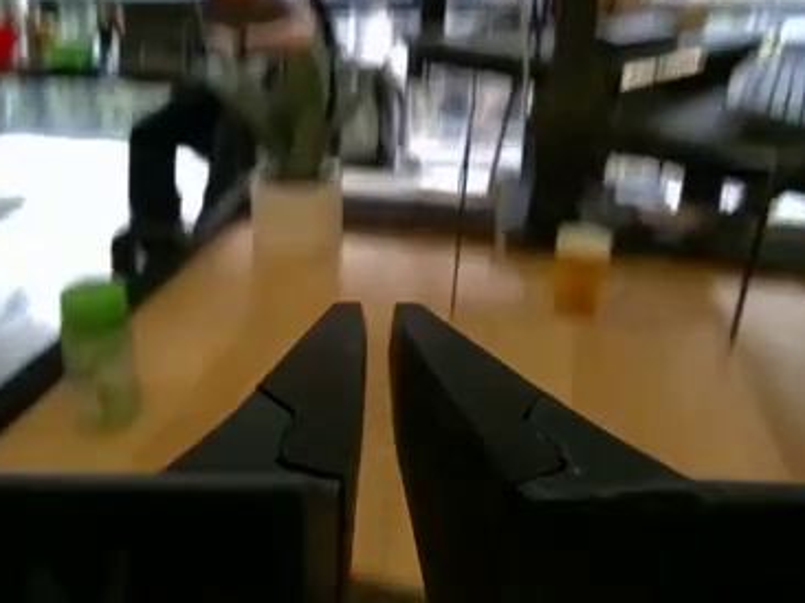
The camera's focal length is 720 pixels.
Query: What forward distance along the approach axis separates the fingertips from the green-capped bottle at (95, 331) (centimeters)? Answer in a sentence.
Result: For the fingertips to be even with the green-capped bottle at (95, 331), the arm must advance 31.5 cm.
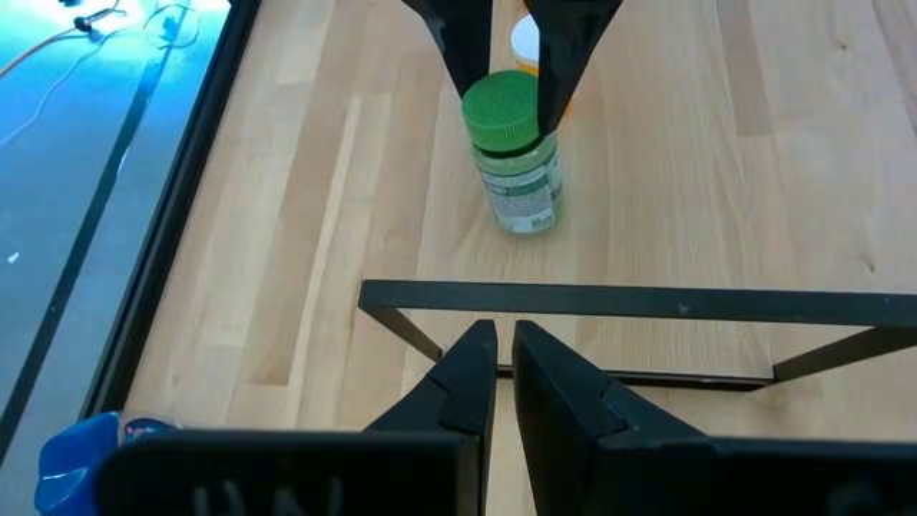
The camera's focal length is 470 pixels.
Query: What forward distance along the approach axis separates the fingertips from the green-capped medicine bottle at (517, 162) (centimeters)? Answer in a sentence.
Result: For the fingertips to be even with the green-capped medicine bottle at (517, 162), the arm must advance 15.6 cm.
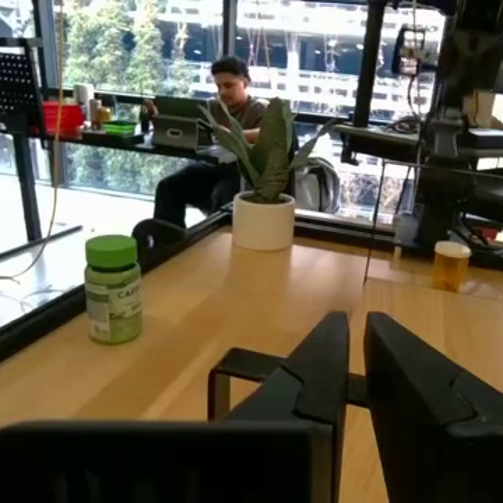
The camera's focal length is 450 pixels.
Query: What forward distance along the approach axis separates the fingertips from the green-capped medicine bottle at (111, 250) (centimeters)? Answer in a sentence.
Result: For the fingertips to be even with the green-capped medicine bottle at (111, 250), the arm must advance 28.6 cm.
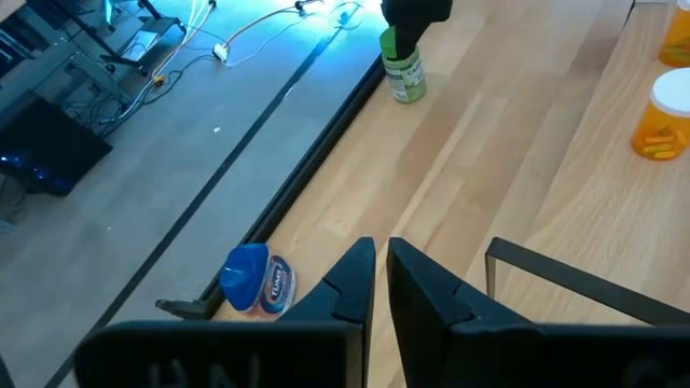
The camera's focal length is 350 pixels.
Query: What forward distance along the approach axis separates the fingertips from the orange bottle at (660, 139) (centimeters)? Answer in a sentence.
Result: For the fingertips to be even with the orange bottle at (660, 139), the arm must advance 19.9 cm.
